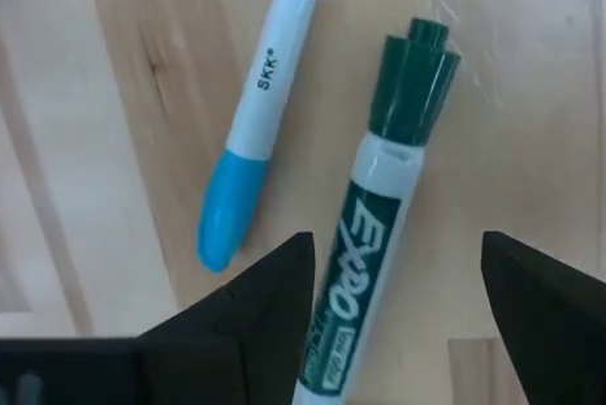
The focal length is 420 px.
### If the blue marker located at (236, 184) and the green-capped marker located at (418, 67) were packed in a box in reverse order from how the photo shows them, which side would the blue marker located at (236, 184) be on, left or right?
right

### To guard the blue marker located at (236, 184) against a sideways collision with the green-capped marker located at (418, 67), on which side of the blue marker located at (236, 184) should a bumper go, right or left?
right

